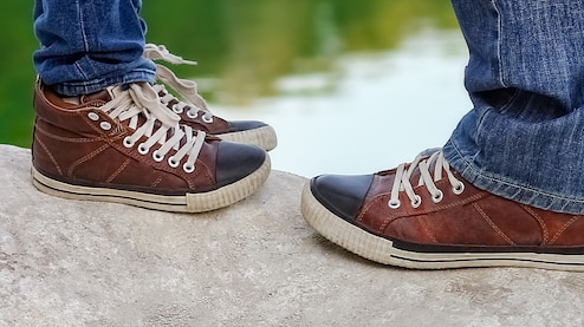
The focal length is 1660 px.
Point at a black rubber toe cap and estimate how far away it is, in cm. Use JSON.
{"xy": [342, 193], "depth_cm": 155.3}
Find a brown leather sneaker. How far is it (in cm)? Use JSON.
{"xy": [453, 223], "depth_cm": 151.7}
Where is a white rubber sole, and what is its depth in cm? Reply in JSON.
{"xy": [435, 260], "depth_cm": 152.7}
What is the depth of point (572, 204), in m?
1.49
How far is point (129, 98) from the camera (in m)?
1.65
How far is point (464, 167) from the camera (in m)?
1.52
